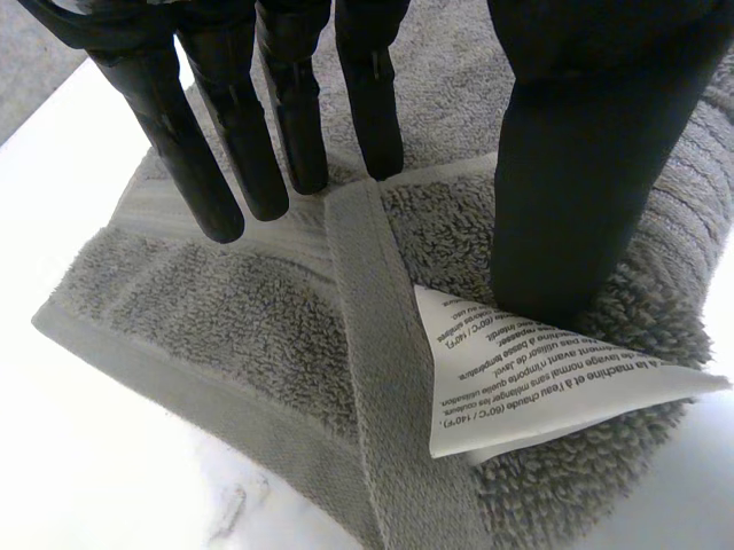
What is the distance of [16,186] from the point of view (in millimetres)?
424

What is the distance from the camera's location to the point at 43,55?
0.500 m

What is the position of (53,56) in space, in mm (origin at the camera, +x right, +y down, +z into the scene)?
(-357, -253, 506)

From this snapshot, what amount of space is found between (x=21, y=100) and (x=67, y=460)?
47.5cm

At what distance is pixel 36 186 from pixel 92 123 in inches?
3.04

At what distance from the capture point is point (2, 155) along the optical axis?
1.608ft

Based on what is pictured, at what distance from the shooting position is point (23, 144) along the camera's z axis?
477 millimetres

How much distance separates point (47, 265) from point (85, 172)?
9.7 centimetres

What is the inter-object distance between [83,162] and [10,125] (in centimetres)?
21.0

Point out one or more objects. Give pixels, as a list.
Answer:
- white care label (516, 379)

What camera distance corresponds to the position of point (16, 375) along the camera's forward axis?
0.878 feet

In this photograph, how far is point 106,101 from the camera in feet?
1.427

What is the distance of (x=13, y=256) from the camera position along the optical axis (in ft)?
1.155

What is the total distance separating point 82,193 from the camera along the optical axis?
0.362m

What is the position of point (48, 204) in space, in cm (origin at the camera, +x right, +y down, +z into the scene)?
(-26.9, -6.3, 37.5)
